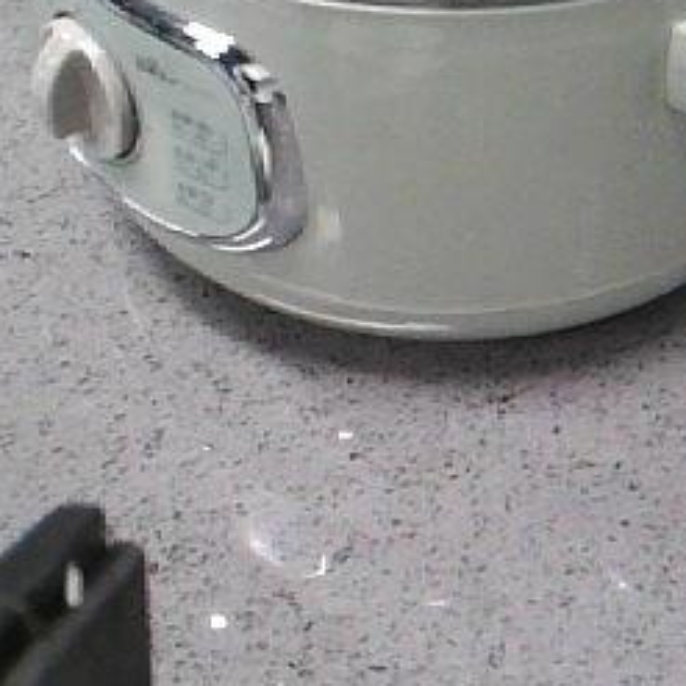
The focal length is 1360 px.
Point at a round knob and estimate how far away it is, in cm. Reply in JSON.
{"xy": [76, 81], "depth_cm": 35.1}
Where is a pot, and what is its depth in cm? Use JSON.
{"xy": [409, 62], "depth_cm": 31.1}
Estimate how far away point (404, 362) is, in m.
0.403
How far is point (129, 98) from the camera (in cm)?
34.8
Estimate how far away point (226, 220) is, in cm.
35.5
